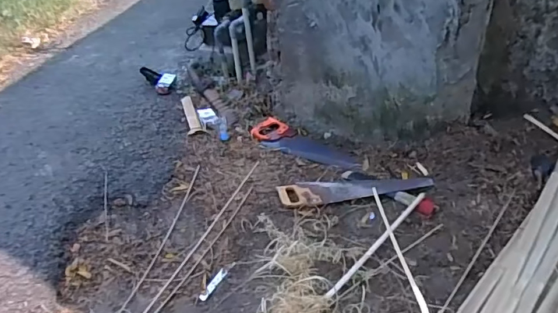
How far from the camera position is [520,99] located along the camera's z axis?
1796 millimetres

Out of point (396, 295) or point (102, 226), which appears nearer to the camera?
point (396, 295)

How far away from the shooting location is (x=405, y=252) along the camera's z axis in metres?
1.387

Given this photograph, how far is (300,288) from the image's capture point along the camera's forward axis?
117.2cm

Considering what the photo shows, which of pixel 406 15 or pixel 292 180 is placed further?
pixel 292 180

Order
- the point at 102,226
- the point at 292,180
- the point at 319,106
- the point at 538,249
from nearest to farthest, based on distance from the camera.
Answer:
1. the point at 538,249
2. the point at 102,226
3. the point at 292,180
4. the point at 319,106

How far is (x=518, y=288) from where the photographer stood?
3.919ft

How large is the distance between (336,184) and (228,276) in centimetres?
51.2

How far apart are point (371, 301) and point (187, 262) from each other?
549 millimetres

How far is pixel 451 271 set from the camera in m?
1.322

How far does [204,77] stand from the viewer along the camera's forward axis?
2109 mm

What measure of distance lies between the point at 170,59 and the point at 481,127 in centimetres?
151.0

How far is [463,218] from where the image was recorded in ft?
4.768

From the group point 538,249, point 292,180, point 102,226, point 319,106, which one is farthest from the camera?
point 319,106

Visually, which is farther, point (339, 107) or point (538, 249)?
point (339, 107)

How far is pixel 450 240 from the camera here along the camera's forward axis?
4.604 feet

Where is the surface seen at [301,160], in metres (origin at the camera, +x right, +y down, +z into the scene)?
(0.085, 0.014, 1.723)

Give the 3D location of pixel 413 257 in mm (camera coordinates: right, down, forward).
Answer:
(403, 302, 1365)

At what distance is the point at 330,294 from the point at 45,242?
85.3cm

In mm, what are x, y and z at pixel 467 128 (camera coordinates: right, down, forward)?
(683, -100, 1655)

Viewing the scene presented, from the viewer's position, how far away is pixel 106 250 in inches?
55.19

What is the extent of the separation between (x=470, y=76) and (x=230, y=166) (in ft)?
2.977

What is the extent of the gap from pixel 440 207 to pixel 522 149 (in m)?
0.406
